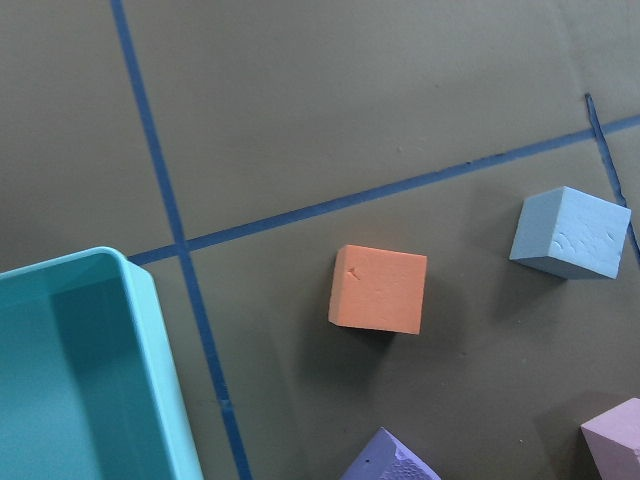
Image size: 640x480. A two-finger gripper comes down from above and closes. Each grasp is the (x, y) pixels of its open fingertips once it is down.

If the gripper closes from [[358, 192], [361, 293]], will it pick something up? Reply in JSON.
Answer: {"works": false, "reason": "finger_hits_object"}

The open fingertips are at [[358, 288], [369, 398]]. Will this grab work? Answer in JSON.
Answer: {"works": false, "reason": "finger_hits_object"}

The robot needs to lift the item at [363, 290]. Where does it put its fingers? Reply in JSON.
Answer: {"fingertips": [[364, 339], [395, 243]]}

